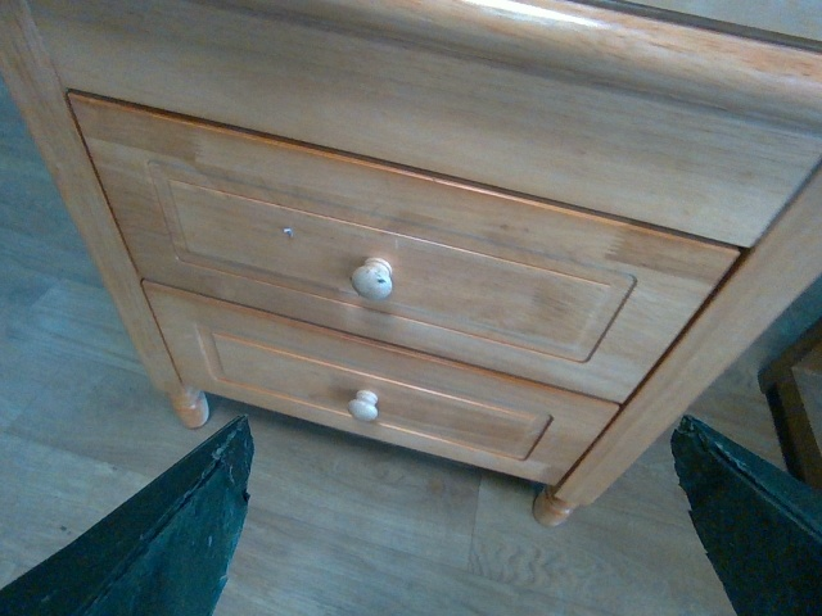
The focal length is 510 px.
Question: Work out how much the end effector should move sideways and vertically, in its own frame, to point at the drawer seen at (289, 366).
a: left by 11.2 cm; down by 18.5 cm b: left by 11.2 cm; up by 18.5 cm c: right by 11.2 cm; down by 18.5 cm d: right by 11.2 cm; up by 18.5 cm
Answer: a

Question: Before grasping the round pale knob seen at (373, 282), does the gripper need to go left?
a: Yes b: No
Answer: a

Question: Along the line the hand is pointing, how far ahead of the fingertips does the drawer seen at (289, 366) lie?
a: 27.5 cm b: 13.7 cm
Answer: a

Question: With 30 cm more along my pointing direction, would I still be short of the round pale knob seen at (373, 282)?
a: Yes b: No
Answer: b

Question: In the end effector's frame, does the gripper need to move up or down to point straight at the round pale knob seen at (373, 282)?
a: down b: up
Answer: a

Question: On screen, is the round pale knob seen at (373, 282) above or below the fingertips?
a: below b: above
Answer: b

